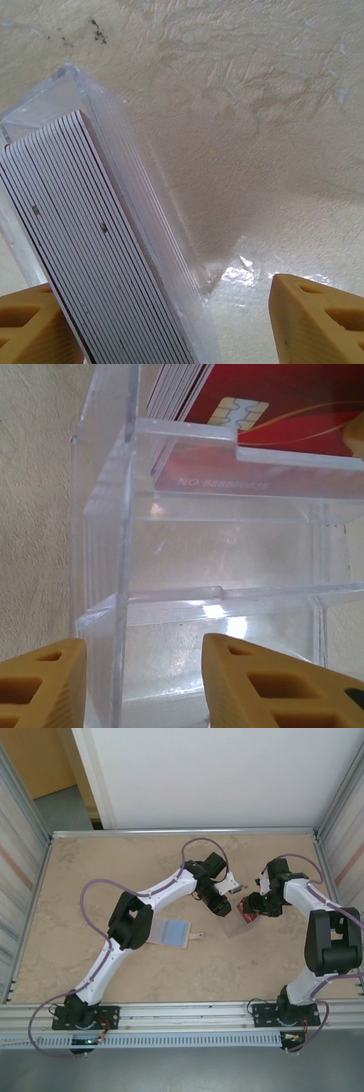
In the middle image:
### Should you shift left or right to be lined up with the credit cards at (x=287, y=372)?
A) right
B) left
A

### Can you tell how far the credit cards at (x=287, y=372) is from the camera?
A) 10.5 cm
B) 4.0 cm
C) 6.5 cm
C

